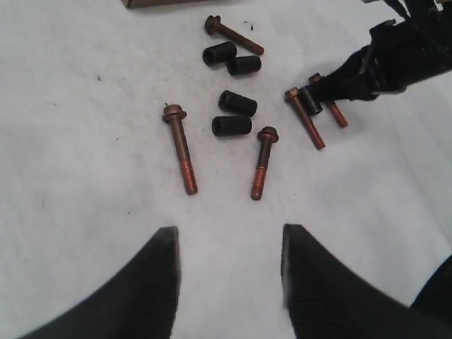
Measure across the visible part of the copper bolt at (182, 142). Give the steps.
Actual size ≈ 6.7 cm
Edge pixels: (170, 104), (196, 184)
Size in the image = √((196 - 170)² + (184 - 104)²) = 84 px
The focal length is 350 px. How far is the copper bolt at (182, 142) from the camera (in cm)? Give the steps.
Depth = focal length · actual size / size in the image = 350 · 6.7 / 84 = 27.9 cm
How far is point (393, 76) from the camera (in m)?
0.330
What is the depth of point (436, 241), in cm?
42.1
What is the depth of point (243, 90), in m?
0.357
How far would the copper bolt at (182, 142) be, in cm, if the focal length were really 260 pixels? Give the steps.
Depth = focal length · actual size / size in the image = 260 · 6.7 / 84 = 20.7 cm
